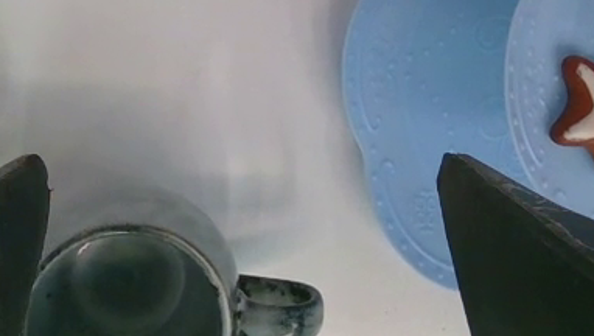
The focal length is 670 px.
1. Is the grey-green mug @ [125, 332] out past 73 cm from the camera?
Nope
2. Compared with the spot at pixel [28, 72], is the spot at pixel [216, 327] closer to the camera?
Yep
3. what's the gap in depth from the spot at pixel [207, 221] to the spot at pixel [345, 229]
5.0 cm
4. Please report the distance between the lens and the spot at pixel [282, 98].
34.2 cm
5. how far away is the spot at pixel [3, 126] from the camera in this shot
31.2 cm
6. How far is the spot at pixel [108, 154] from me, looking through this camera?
32.5 cm
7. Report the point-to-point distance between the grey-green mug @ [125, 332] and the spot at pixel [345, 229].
12.2 cm
